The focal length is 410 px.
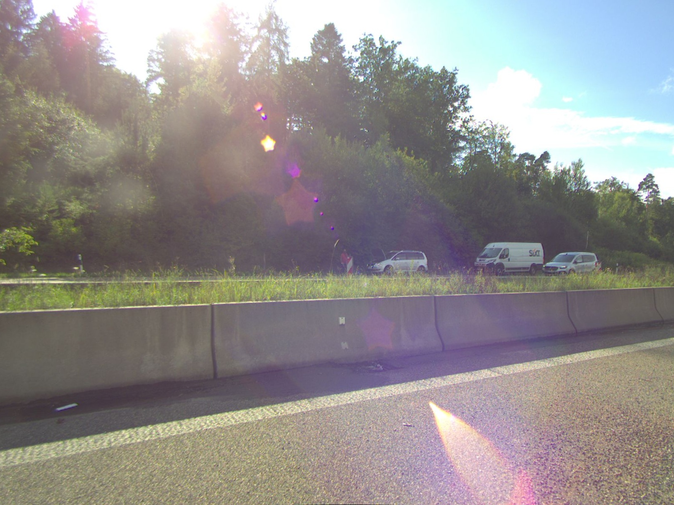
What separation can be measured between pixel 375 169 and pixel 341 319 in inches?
995

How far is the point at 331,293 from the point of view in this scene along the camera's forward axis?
6060mm

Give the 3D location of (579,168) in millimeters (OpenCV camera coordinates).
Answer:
(43704, -14668, 73633)

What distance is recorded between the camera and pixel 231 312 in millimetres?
5136

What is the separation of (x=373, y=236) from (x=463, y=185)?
1172cm

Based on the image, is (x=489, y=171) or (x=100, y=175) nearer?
(x=100, y=175)

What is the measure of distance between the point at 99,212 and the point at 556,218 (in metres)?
43.5

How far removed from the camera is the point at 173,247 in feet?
84.1

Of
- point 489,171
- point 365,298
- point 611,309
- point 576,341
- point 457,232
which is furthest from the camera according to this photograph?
point 489,171

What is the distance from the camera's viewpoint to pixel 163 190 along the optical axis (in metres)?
26.4

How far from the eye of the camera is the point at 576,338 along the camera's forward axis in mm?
7279

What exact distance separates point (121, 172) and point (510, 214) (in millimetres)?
32700

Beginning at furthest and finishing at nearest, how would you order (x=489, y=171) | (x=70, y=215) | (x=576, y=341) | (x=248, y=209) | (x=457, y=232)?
(x=489, y=171)
(x=457, y=232)
(x=248, y=209)
(x=70, y=215)
(x=576, y=341)

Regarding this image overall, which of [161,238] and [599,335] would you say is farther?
[161,238]

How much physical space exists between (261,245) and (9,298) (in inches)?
962

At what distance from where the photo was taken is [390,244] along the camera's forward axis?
32598 millimetres

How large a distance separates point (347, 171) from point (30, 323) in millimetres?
25956

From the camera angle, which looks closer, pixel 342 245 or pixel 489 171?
pixel 342 245

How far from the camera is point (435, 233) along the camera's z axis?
34.4 metres

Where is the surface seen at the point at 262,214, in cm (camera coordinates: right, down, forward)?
(-511, -252, 2884)

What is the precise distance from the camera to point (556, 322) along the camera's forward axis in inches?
314

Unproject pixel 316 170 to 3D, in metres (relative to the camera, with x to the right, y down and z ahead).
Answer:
(-1.48, -5.61, 29.71)

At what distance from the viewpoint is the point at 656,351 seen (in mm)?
6347
